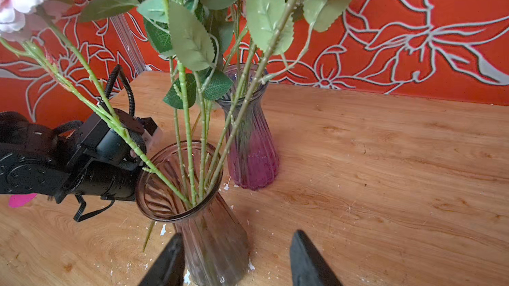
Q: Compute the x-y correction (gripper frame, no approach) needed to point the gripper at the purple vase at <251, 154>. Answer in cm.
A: Move the gripper 1.8 cm to the right and 16.2 cm down.
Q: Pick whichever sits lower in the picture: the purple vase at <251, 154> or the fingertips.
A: In the picture, the fingertips appear lower than the purple vase at <251, 154>.
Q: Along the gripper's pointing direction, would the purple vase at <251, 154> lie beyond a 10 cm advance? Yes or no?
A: Yes.
